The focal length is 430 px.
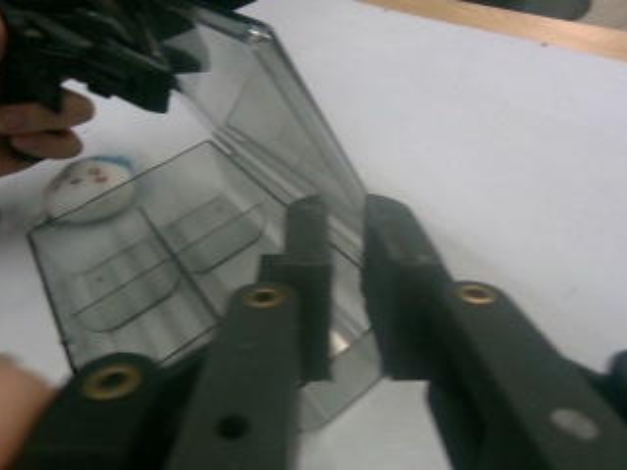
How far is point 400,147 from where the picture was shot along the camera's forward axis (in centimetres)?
31.6

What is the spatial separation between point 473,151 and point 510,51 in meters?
0.158

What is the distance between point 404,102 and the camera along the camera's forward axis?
0.357 meters

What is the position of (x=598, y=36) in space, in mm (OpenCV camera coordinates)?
(282, -197, 419)

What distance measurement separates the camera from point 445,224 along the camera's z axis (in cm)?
25.5

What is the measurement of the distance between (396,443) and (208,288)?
13.2 cm

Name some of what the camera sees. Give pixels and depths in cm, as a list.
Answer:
- small white round toy (89, 187): 29.1 cm

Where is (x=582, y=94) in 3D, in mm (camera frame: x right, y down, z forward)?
(207, -108, 325)

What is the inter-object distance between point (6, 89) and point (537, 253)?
1.047ft

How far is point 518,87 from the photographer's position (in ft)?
1.136

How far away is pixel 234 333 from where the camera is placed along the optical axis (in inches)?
2.56

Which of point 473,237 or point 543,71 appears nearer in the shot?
point 473,237

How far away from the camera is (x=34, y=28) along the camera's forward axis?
21.4 cm

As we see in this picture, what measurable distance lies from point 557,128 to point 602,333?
0.167m

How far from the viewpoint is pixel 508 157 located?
11.35 inches

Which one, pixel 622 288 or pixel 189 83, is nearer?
pixel 622 288

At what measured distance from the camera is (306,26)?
1.678 ft

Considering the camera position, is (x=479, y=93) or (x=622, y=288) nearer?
(x=622, y=288)
